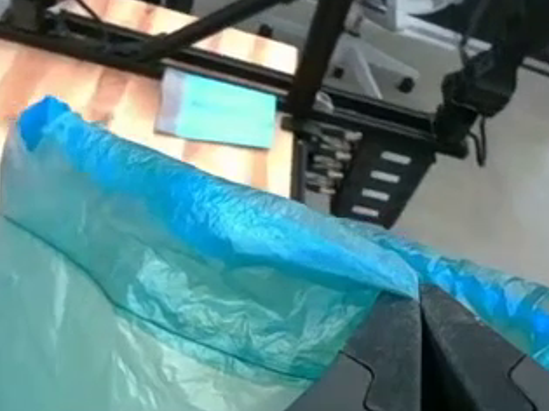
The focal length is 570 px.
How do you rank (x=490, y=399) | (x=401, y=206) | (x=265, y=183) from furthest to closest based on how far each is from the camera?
(x=401, y=206) → (x=265, y=183) → (x=490, y=399)

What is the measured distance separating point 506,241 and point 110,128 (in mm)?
1533

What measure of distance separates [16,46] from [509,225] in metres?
1.66

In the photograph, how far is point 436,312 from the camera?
88 mm

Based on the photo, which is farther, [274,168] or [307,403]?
[274,168]

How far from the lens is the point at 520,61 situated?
0.73 meters

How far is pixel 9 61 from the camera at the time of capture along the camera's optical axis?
2.504 ft

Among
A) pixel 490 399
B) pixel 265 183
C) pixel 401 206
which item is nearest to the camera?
pixel 490 399

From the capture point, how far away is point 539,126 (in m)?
2.45

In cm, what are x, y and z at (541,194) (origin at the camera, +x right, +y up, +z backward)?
(105.2, 4.6, -210.4)

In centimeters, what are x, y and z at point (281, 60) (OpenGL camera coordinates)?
(1.4, 23.3, -92.1)

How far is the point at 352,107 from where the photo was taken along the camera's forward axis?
0.85 meters

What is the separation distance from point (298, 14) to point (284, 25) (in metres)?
0.13

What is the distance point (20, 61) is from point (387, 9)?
4.047ft

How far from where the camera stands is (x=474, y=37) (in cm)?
274.6

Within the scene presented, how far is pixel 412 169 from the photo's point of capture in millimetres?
880

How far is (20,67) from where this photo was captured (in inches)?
30.04

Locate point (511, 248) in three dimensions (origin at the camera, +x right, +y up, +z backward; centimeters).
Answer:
(82.1, -14.8, -186.0)

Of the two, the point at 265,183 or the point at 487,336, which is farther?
the point at 265,183

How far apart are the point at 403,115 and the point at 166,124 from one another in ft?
1.17

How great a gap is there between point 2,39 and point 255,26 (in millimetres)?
1653

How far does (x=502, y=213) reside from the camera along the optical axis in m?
1.97
